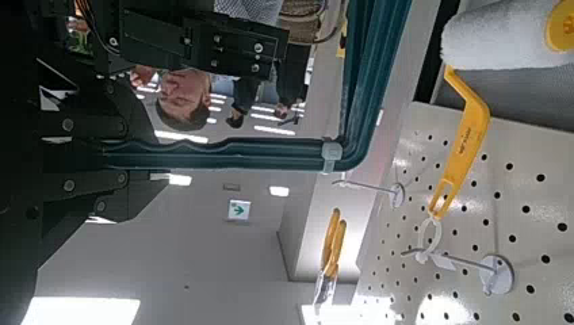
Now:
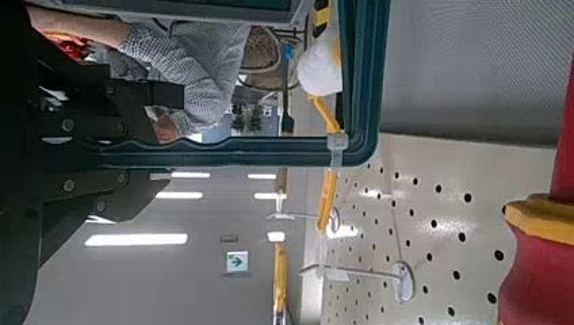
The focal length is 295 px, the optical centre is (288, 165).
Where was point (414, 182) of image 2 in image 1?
[539, 178]
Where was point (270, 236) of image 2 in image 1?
[272, 190]
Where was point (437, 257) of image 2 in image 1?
[560, 262]
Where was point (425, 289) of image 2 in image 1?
[530, 288]
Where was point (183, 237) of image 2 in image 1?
[187, 179]
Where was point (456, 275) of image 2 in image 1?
out of view
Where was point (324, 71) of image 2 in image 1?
[517, 46]
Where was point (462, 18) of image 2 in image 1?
out of view
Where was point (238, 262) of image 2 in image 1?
[240, 210]
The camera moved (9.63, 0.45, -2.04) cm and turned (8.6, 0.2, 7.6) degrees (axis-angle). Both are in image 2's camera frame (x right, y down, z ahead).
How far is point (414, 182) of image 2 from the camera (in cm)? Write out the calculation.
Same point in image 1: (539, 178)
Lens distortion: small
Without the rotation = (539, 178) rotated by (-8.6, -0.2, -7.6) degrees = (542, 189)
Parallax in x = 542 - 414 = 128 px
Pixels from centre = 542 - 288 = 254 px
Depth = (focal length × move right - pixels from centre × move ahead) / parallax = (295 × 9.63 - 254 × (-2.04)) / 128 = (2840.85 - (-518.16)) / 128 = 3359.01 / 128 = 26.2 cm
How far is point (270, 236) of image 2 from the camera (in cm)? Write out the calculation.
Same point in image 1: (272, 190)
Lens distortion: small
Without the rotation = (272, 190) rotated by (-8.6, -0.2, -7.6) degrees = (277, 237)
Parallax in x = 277 - 270 = 7 px, too small to triangulate
Depth by eye ≈ 356.7 cm
